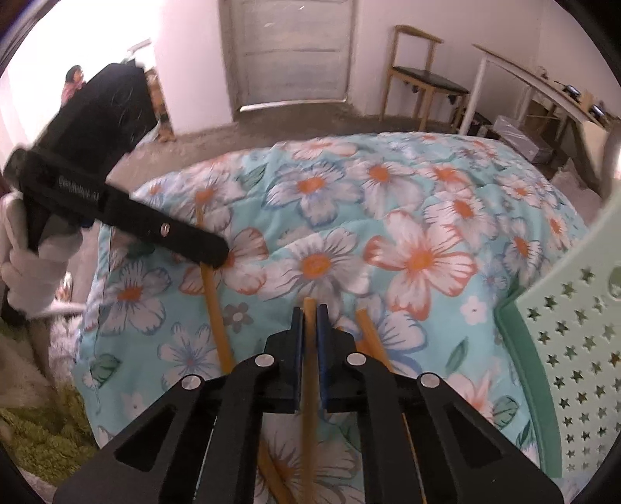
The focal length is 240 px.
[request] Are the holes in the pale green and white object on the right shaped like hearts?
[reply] No, the holes are shaped like stars.
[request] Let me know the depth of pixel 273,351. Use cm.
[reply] 8.9 cm
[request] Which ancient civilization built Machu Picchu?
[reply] Machu Picchu was built by the Inca in the fifteenth century.
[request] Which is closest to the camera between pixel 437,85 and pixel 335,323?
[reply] Pixel 335,323
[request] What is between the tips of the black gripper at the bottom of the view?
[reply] A thin wooden stick
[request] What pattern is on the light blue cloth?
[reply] It has a floral pattern of white and pinkish flowers with orange centers.
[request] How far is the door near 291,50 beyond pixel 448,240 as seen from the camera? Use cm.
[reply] 97.8 cm
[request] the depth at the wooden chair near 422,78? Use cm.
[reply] 88.8 cm
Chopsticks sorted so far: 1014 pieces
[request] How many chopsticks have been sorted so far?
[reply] 1014 pieces
